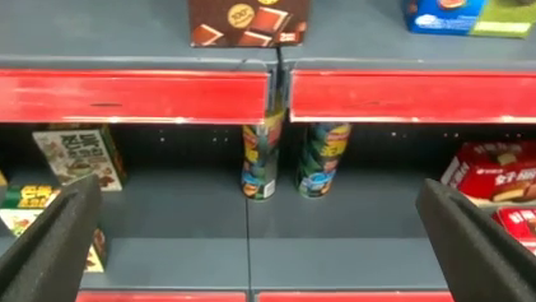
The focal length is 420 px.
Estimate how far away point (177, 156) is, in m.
0.767
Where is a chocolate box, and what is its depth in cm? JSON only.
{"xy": [247, 7], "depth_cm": 30.9}
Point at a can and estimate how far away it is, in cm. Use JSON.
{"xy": [326, 134], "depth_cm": 61.5}
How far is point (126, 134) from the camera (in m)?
0.760
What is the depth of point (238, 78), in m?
0.324
